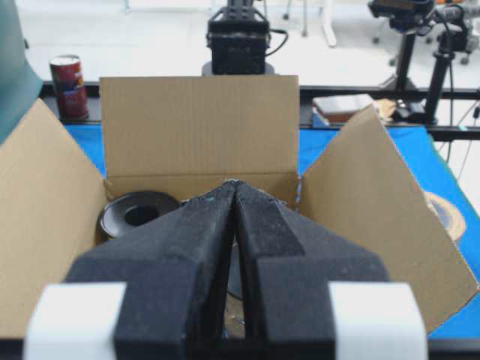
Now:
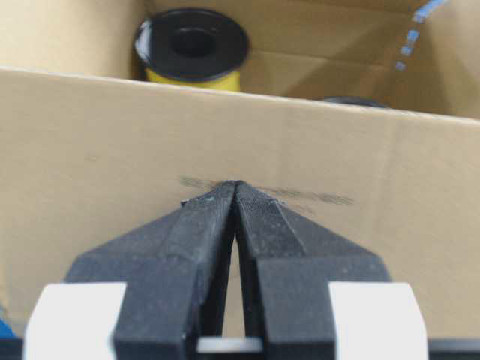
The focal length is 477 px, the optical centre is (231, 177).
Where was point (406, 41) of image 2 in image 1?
[292, 189]
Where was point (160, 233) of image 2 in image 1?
on the gripper
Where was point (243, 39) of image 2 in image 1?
[175, 203]
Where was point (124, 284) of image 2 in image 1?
on the gripper
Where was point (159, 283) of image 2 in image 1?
on the gripper
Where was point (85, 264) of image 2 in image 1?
on the gripper
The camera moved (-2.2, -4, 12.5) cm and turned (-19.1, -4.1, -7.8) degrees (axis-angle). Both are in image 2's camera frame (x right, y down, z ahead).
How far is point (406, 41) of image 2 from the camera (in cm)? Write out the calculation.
Match in image 1: (292, 189)
Lens distortion: small
Without the rotation = (292, 189) rotated by (19.1, 4.1, 7.8) degrees = (340, 36)
Disparity in x = 340 − 406 = -66 px
Pixels from centre = 340 − 231 = 109 px
Depth = (focal length × move right − pixels from centre × move ahead) ÷ disparity = (477 × (-2.2) − 109 × 12.5) ÷ (-66) = (-1049.4 − 1362.5) ÷ (-66) = -2411.9 ÷ (-66) = 36.5 cm
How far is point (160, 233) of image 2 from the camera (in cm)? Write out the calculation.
Match in image 1: it moves with the camera, so can't triangulate
Estimated depth ≈ 9.4 cm
